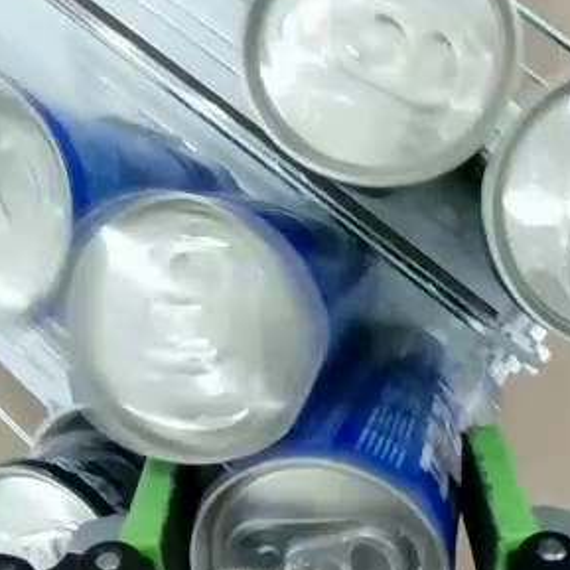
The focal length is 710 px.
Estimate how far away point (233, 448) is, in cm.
13.0
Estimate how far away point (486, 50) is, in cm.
12.4
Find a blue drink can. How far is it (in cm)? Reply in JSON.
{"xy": [324, 535], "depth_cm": 11.2}
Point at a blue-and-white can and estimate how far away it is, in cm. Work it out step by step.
Pixel: (206, 302)
Endpoints: (165, 459), (244, 198)
Size in pixels = sqrt((244 - 165)^2 + (459 - 198)^2) = 273 px
Actual size ≈ 5.3 cm
Distance from the camera = focal length * actual size / size in pixels = 710 * 5.3 / 273 = 13.8 cm
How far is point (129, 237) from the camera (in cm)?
13.3
